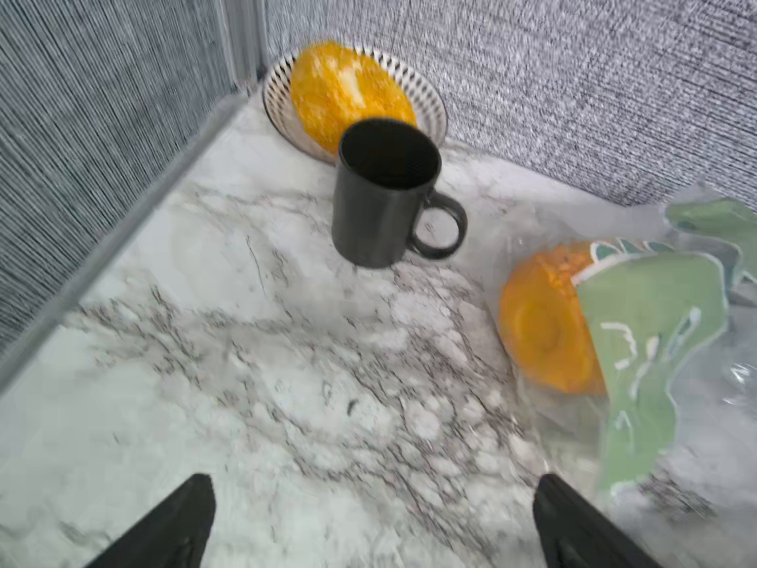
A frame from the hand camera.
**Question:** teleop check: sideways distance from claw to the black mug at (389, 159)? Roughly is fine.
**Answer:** 0.02 metres to the right, approximately.

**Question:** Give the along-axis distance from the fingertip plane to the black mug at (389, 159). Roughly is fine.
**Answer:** Something like 0.25 metres.

